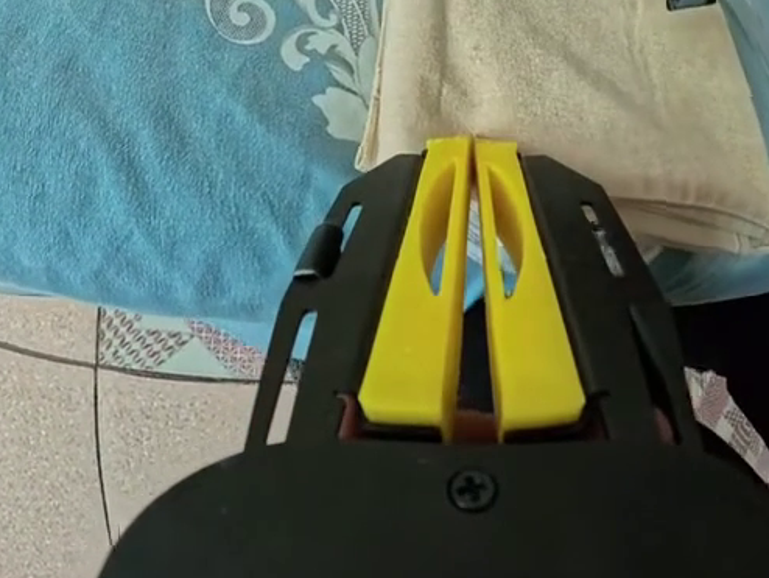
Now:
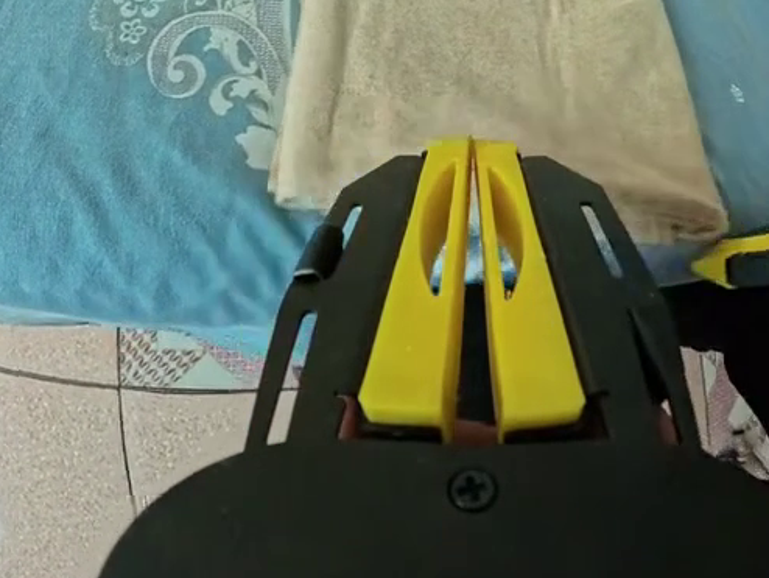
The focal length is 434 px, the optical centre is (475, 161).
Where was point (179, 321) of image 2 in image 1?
[219, 315]
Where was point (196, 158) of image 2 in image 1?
[264, 116]
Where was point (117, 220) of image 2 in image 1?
[157, 184]
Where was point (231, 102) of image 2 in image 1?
[306, 56]
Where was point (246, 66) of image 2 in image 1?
[325, 18]
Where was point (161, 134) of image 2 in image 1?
[220, 82]
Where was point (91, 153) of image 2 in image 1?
[127, 97]
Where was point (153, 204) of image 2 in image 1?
[207, 168]
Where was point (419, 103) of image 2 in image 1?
[530, 80]
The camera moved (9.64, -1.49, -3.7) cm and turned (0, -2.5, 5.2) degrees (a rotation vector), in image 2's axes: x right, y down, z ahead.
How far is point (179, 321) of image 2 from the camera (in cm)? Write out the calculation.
Match in image 1: (219, 315)
Lens distortion: too large to triangulate
Depth by eye: about 30.1 cm
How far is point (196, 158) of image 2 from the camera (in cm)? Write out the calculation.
Match in image 1: (264, 116)
Lens distortion: too large to triangulate
Depth by eye: about 31.3 cm
